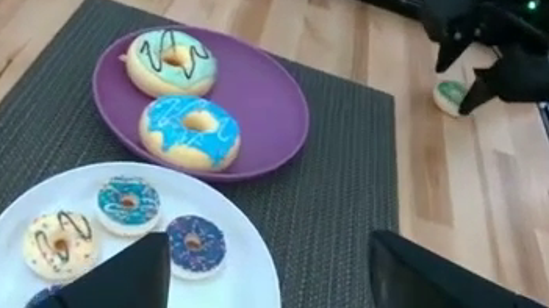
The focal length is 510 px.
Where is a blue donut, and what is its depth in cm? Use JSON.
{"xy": [127, 196], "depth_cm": 37.2}
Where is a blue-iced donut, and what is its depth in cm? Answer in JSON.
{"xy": [197, 247], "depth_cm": 35.9}
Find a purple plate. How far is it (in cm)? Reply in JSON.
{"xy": [257, 91], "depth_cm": 51.0}
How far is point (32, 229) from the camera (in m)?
0.34
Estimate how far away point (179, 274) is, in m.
0.35
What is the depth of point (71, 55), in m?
0.48
